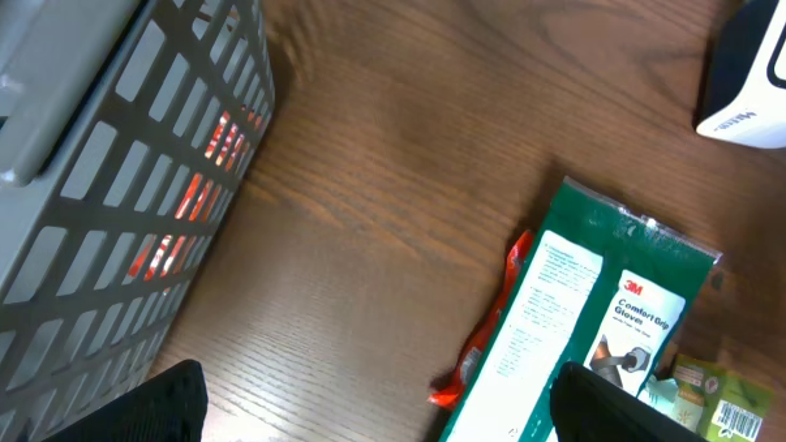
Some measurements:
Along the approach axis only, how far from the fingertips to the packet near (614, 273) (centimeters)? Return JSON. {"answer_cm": 21.3}
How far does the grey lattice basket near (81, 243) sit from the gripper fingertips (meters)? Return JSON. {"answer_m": 0.122}
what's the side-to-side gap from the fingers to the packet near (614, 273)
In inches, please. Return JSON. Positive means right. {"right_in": 7.4}
